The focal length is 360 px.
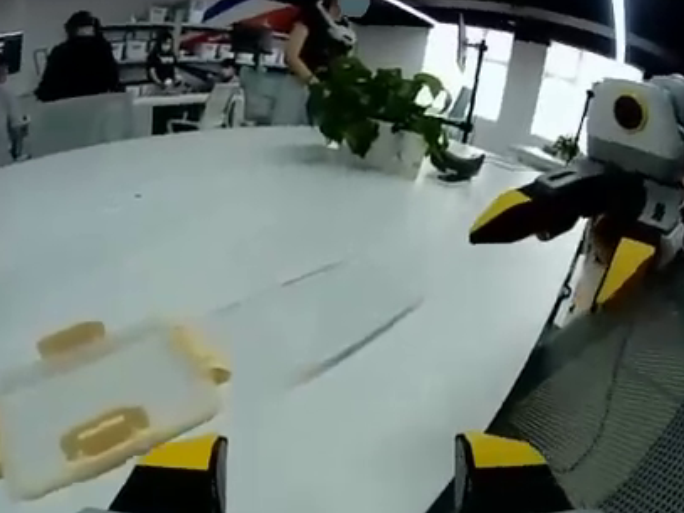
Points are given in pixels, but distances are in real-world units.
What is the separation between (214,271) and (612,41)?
636.5cm

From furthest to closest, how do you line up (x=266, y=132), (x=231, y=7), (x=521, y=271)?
(x=231, y=7), (x=266, y=132), (x=521, y=271)

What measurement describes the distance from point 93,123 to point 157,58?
3753 millimetres

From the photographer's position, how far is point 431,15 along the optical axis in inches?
207.57

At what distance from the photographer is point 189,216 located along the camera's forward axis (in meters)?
0.494

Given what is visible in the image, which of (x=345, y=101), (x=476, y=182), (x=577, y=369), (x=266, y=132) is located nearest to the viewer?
(x=577, y=369)

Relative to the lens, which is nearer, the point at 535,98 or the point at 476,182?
the point at 476,182

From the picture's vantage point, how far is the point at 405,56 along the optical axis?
19.303 ft

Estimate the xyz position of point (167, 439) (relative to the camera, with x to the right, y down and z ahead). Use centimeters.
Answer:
(-11.5, 11.6, 18.9)

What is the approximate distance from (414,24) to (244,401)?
23.471 ft

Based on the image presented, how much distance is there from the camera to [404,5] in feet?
16.840

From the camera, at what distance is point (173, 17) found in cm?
437.0

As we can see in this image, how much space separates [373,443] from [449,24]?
22.834 ft

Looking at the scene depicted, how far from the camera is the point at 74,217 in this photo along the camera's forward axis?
1.442 feet

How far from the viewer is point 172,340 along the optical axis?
0.880 ft

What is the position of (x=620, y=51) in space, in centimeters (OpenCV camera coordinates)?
(416.1, -319.7, 345.8)

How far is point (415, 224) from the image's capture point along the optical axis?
589 mm

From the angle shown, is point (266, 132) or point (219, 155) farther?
point (266, 132)

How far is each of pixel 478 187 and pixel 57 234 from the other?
0.981 m

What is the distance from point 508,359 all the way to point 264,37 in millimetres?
4806

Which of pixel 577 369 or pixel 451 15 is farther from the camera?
pixel 451 15

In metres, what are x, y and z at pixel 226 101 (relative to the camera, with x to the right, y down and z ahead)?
(-1.068, -1.417, 2.935)

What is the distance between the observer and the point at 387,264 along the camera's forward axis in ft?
1.470
